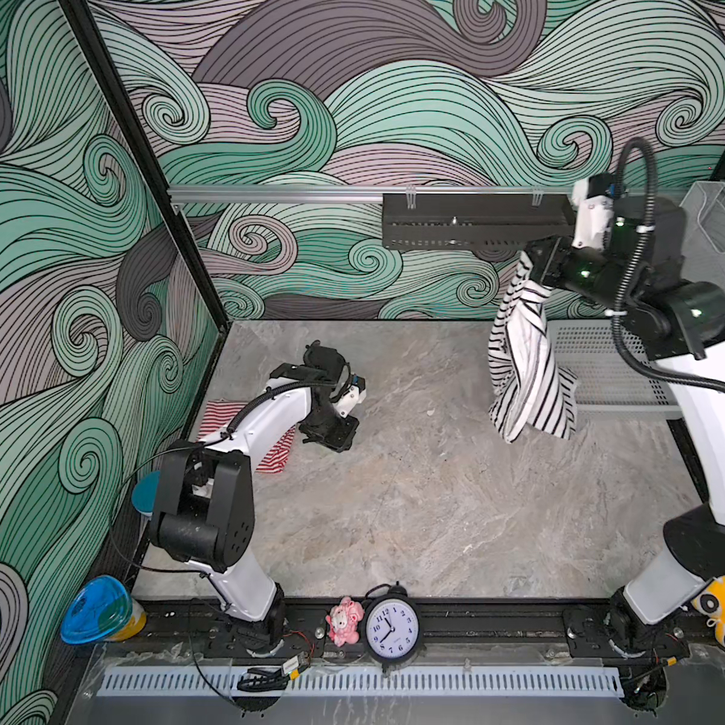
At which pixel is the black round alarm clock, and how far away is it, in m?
(392, 626), 0.731 m
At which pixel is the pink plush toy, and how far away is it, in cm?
(343, 621), 72.6 cm
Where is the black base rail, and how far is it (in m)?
(440, 617), 0.773 m
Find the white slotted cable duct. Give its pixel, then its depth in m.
(196, 682), 0.708 m
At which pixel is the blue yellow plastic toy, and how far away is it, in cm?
(101, 608), 68.9 cm
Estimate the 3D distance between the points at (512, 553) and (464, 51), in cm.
92.2
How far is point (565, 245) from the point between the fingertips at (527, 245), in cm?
10.6
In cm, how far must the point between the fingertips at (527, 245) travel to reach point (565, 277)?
11.6
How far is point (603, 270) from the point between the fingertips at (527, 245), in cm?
16.0
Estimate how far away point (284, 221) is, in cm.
104.3
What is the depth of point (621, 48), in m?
0.78
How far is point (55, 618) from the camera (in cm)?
69.1
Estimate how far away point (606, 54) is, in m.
0.78
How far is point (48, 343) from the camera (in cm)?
68.3
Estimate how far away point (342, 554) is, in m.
0.84
